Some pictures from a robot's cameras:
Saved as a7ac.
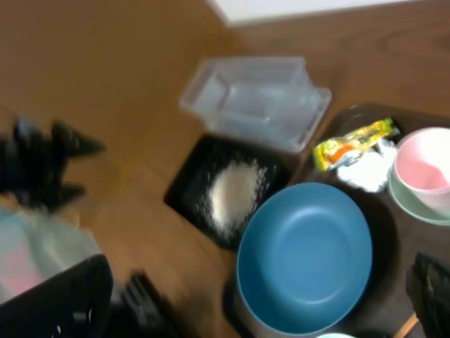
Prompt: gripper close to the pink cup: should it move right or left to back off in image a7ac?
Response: left

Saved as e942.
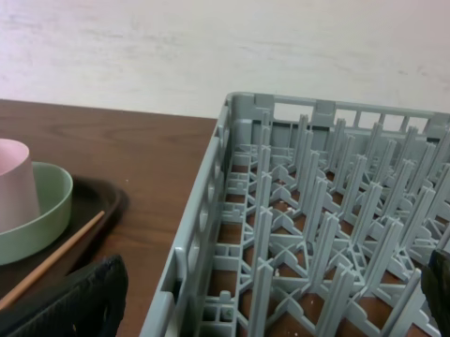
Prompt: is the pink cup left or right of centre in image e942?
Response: left

